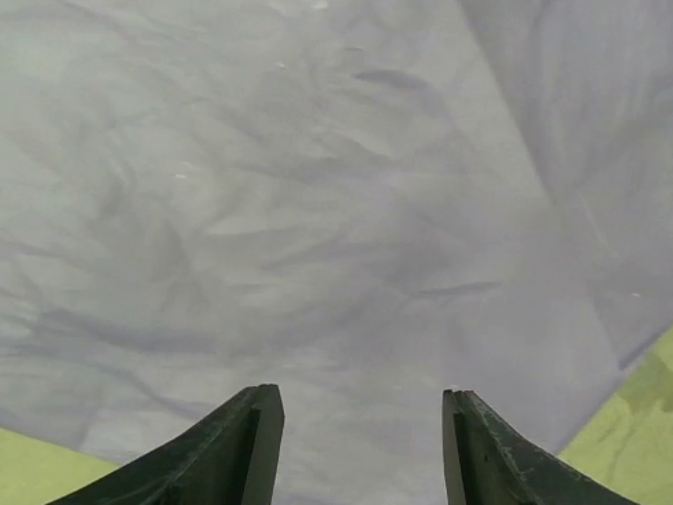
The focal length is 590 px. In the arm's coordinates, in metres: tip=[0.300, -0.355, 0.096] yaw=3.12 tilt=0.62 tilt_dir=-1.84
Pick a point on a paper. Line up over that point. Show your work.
Paper: at (253, 214)
Going straight down, the gripper lands at: (338, 333)
Gap right in the image ≈ -0.027 m
Gap up in the image ≈ 0.040 m
Image right, in the arm's axes = (cos(yaw), sin(yaw)) = (cos(3.12), sin(3.12)) = (-1.000, 0.022)
Image up, in the arm's axes = (-sin(yaw), cos(yaw)) = (-0.022, -1.000)
Move = gap right · image right + gap up · image up = -0.027 · (-1.000, 0.022) + 0.040 · (-0.022, -1.000) = (0.026, -0.041) m
New position = tip + move = (0.300, -0.355) + (0.026, -0.041) = (0.326, -0.396) m
Length of the move = √(0.026² + (-0.041)²) = 0.049 m
Lined up to begin with (within 0.02 m)? 0.049 ≥ 0.02, so no
